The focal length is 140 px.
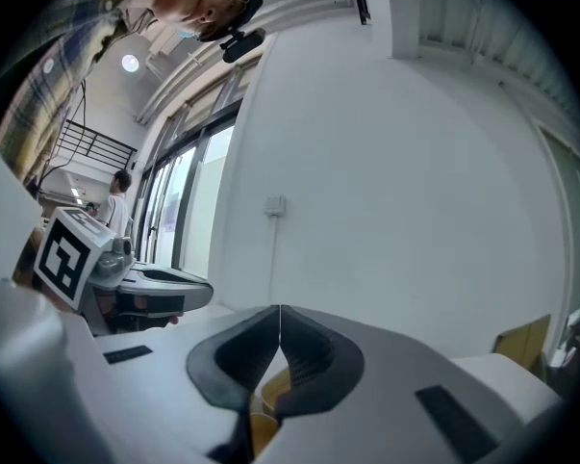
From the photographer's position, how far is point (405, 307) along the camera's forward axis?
39.0 centimetres

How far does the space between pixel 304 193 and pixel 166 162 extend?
121.17 inches

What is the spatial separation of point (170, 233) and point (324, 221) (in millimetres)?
2033

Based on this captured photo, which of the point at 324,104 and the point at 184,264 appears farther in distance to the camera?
the point at 184,264

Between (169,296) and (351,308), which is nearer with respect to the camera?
(169,296)

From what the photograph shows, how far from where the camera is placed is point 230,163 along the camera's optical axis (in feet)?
2.676

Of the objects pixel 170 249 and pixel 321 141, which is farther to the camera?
pixel 170 249

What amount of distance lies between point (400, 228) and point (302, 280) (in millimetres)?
423

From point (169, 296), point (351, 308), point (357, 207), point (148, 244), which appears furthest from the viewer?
point (148, 244)

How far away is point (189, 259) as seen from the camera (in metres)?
1.400

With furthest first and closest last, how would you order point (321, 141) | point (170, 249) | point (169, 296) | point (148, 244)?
point (148, 244), point (170, 249), point (321, 141), point (169, 296)

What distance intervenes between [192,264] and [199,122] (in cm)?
212.1

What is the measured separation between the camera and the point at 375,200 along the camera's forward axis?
51.6cm

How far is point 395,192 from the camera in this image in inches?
19.46

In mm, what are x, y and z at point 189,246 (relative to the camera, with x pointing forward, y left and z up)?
(1435, 1147, -171)

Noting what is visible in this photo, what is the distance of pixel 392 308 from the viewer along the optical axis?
40.7 centimetres

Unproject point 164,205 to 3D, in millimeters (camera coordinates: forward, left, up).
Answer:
(1829, 1974, 423)

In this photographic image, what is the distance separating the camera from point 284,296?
57.4 centimetres

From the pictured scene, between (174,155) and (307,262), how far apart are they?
2965mm

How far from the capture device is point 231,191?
789 millimetres

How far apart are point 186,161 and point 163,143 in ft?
6.753

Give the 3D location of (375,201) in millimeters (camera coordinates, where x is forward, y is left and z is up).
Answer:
(516, -333, 117)

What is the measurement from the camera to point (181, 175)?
5.790 ft
